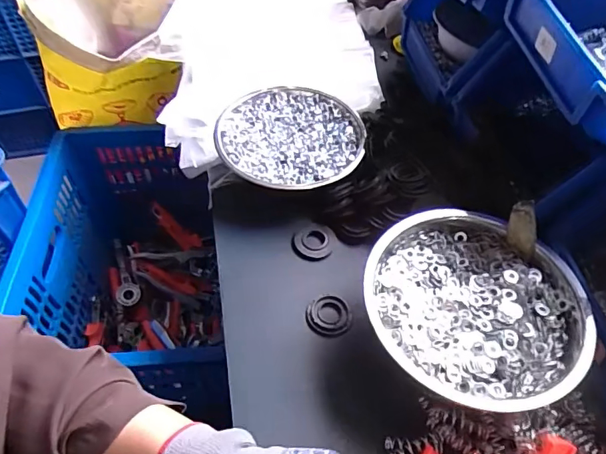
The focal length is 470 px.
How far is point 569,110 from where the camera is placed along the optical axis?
1.242 ft

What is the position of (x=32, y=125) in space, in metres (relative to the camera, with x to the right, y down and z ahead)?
(-0.729, -0.273, 1.299)

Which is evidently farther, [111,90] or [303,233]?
[111,90]

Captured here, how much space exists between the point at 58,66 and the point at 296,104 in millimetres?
420

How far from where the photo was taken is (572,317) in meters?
0.397

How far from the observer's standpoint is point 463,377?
0.359m

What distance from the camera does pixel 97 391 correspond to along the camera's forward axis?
0.326 metres

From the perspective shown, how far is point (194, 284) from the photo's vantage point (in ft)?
3.414

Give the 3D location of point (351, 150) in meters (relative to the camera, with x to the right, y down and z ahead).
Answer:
(0.055, -0.087, 0.543)

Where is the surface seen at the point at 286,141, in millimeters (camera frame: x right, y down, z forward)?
(-20, -100, 559)

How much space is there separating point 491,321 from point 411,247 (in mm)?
96

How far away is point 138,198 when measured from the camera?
3.361 ft

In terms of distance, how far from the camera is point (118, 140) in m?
0.890

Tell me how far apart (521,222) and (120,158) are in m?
0.772

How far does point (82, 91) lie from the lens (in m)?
0.788

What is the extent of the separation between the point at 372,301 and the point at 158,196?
0.770m

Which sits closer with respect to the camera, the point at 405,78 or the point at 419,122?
the point at 419,122

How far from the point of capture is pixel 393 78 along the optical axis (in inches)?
27.71

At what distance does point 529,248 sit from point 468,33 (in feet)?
1.006

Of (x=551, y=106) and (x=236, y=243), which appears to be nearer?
(x=236, y=243)

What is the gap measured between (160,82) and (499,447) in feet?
2.515

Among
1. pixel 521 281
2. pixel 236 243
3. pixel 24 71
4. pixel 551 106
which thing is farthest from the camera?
pixel 24 71

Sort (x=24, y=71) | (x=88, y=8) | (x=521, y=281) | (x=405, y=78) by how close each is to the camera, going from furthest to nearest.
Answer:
(x=24, y=71)
(x=88, y=8)
(x=405, y=78)
(x=521, y=281)
